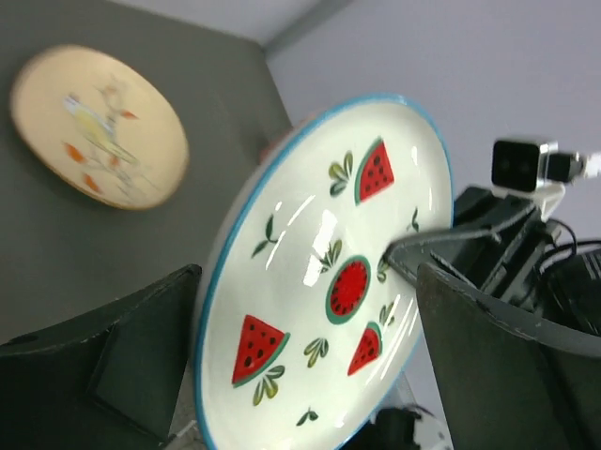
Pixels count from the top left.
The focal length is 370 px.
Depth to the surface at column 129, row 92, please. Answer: 18.9 inches.
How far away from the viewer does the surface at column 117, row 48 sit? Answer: 19.9 inches.
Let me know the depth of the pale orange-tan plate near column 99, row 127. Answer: 17.3 inches.
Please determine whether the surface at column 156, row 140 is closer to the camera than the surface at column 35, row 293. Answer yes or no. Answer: No.
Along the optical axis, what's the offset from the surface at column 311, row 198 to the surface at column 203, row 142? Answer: 17.0 inches.
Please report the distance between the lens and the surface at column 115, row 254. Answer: 16.6 inches.
